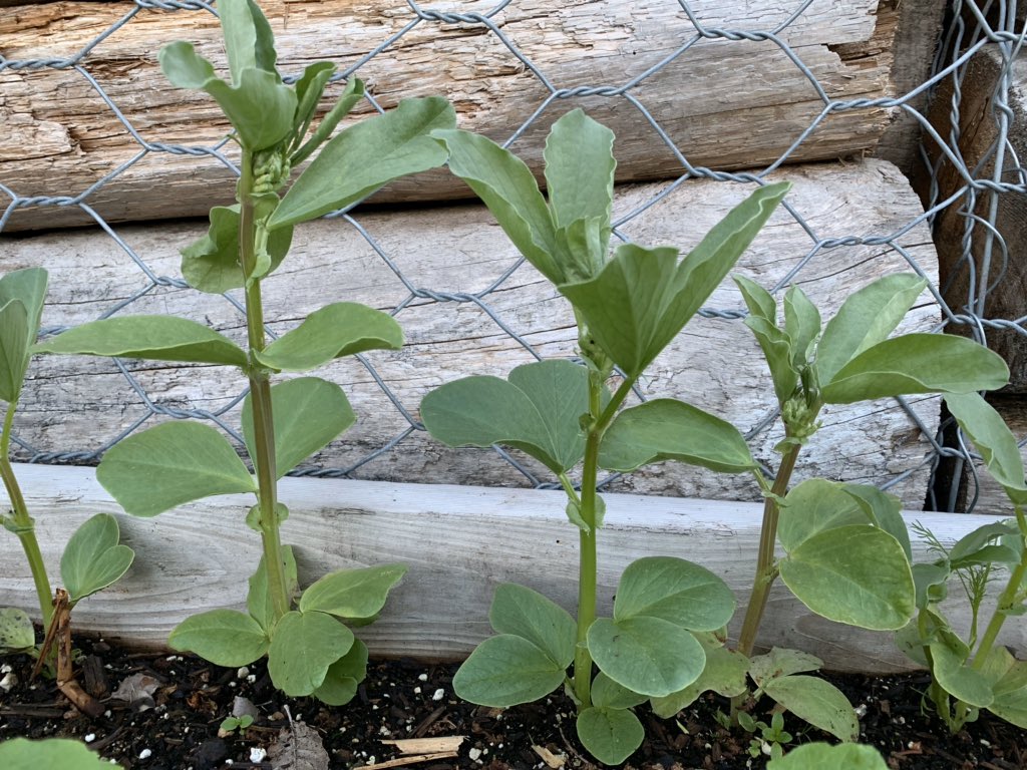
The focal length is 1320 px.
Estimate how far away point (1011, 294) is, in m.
0.614
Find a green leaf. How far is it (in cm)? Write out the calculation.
Pixel: (662, 286)
Opposite edges: (595, 337), (787, 188)
Size in the image = √((787 - 595)² + (337 - 188)²) = 243 px
Real size ≈ 7.1 cm
Depth = focal length × real size / size in the image = 1320 × 7.1 / 243 = 38.6 cm
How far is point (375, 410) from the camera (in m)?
0.629
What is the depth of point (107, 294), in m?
0.642
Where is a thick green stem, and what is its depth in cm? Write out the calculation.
Pixel: (263, 401)
Opposite edges: (243, 155), (275, 619)
Size in the image = √((275 - 243)² + (619 - 155)²) = 465 px
Real size ≈ 16.5 cm
Depth = focal length × real size / size in the image = 1320 × 16.5 / 465 = 46.8 cm
